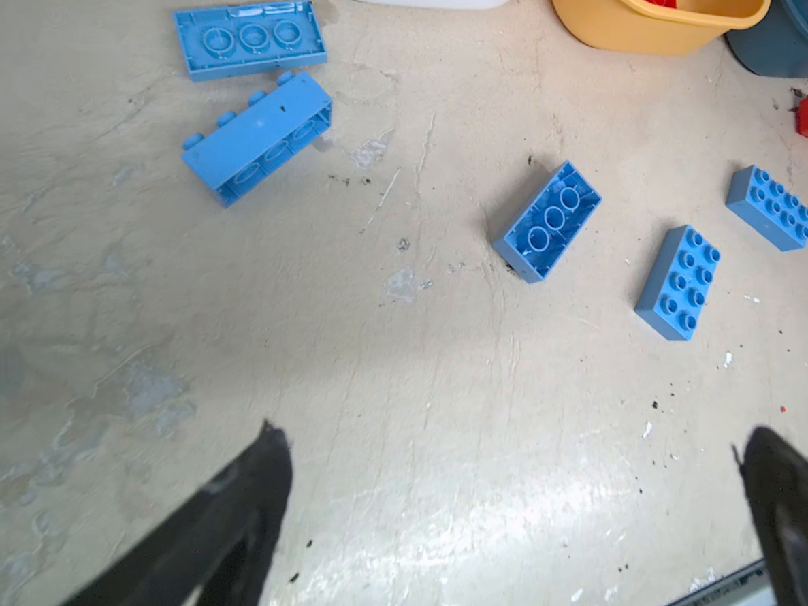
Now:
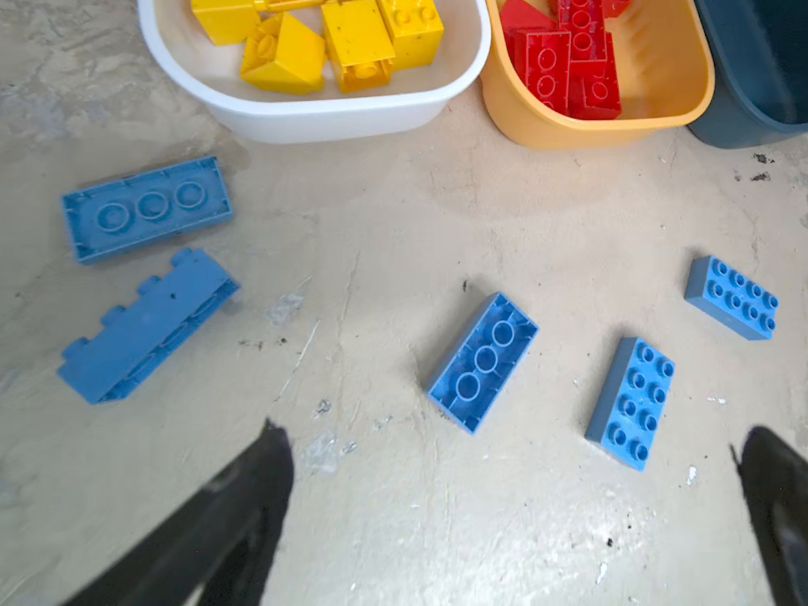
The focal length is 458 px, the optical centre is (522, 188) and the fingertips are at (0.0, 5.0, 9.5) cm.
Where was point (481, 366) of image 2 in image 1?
[550, 223]
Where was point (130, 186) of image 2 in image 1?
[234, 15]
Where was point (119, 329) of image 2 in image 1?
[230, 132]
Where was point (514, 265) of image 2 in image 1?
[574, 149]
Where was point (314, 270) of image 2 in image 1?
[396, 124]
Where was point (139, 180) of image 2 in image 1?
[242, 11]
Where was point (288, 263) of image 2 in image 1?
[372, 113]
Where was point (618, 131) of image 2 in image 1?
[683, 25]
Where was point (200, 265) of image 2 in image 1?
[306, 85]
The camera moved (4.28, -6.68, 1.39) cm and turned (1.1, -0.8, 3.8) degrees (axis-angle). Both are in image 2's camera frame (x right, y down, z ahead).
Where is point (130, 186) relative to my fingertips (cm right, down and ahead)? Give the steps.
Match in image 1: (234, 15)
Lens distortion: small, but non-square pixels can throw off triangulation
Estimated depth ≈ 22.1 cm
Right of the camera = (x − centre x) × depth ÷ focal length = (130 − 522) × 22.1 ÷ 458 = -18.9 cm
Down from the camera = (y − centre y) × depth ÷ focal length = (186 − 188) × 22.1 ÷ 458 = -0.1 cm
Offset = (right, down, depth) − fingertips = (-18.9, -0.1, 22.1) − (0.0, 5.0, 9.5) = (-18.9, -5.1, 12.6) cm
Between the fingers? no
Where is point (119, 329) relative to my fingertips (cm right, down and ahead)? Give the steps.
Match in image 1: (230, 132)
Lens distortion: small
Without the rotation = (230, 132) rotated by (-1.1, 0.8, -3.8) degrees = (237, 160)
Disparity in y = 160 − 329 = -169 px
Pixels from centre = 160 − 188 = -28 px
Depth = (focal length × move down − pixels from centre × move ahead) ÷ disparity = (458 × (-6.68) − (-28) × 1.39) ÷ (-169) = (-3059.44 − (-38.92)) ÷ (-169) = -3020.52 ÷ (-169) = 17.9 cm
Right of the camera ≈ -15.8 cm
Down from the camera ≈ 5.2 cm
Offset = (right, down, depth) − fingertips = (-15.8, 5.2, 17.9) − (0.0, 5.0, 9.5) = (-15.8, 0.2, 8.4) cm
Between the fingers? no
